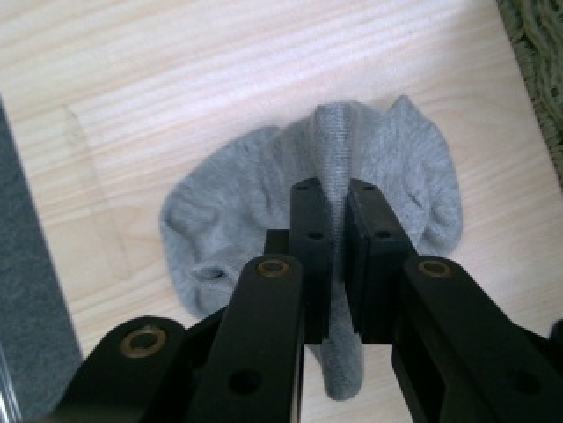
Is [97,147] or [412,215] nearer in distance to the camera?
[412,215]

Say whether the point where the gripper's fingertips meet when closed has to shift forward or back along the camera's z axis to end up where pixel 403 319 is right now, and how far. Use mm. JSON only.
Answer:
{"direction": "back", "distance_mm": 33}

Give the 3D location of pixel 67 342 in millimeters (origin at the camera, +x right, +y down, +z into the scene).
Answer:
(-471, 290, 871)

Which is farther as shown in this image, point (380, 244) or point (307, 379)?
point (307, 379)

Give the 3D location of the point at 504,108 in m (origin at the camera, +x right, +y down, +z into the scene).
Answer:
(0.103, -0.047, 0.169)

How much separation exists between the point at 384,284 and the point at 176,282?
4.83 inches

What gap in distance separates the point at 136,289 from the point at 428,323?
157 millimetres

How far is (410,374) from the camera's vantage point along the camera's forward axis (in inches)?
2.87

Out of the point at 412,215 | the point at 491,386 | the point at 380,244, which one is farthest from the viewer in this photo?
the point at 412,215

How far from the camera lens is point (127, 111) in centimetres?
18.9

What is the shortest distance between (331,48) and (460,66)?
0.06 metres

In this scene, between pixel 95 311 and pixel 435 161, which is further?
pixel 95 311

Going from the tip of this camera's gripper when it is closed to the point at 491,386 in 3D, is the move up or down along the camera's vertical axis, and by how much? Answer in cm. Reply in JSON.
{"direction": "down", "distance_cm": 2.1}

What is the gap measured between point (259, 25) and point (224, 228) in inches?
3.83

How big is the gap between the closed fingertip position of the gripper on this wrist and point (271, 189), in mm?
66

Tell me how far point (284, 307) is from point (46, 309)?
985 mm

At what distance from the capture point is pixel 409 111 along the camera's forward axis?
16.7cm

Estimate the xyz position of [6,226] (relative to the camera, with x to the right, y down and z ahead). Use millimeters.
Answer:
(-615, 34, 892)

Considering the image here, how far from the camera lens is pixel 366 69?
176 mm

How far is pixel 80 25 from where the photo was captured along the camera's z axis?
0.631 feet

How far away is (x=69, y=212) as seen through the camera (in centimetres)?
19.2

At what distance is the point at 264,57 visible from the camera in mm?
182

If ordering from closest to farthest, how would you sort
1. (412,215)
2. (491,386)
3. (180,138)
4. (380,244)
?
1. (491,386)
2. (380,244)
3. (412,215)
4. (180,138)

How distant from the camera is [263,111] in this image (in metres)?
0.18

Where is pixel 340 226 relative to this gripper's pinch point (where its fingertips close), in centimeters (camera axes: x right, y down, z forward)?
(-0.1, 0.2, -0.6)

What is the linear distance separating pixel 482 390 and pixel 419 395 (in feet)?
0.08

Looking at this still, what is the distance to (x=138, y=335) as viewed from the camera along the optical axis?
0.207 ft
